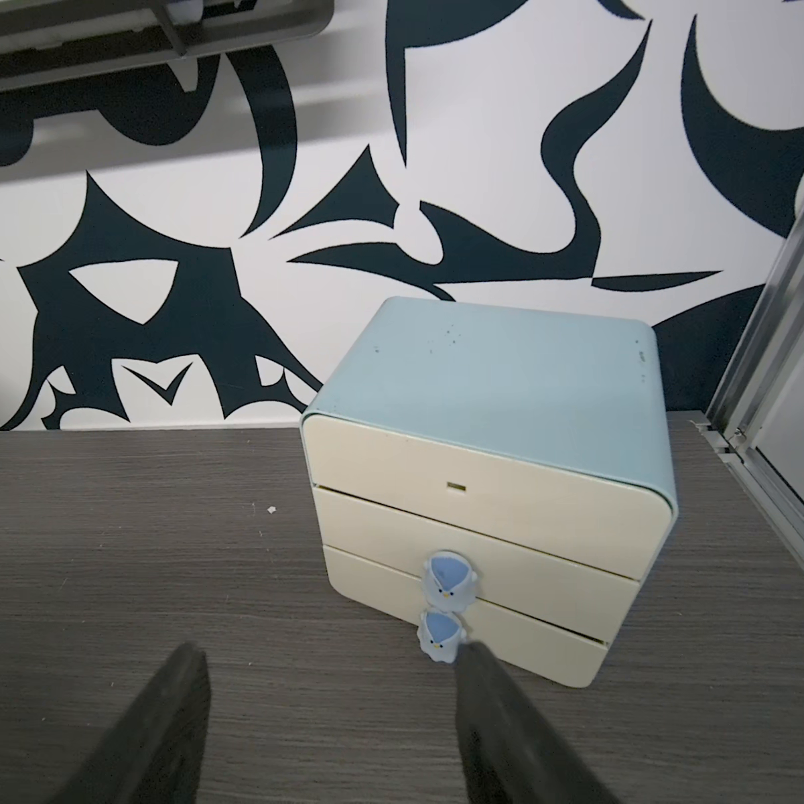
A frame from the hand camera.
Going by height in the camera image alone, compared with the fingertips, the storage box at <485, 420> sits higher.
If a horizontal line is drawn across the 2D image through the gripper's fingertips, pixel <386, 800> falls below it.
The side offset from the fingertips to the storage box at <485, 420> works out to 6.8 cm to the right.
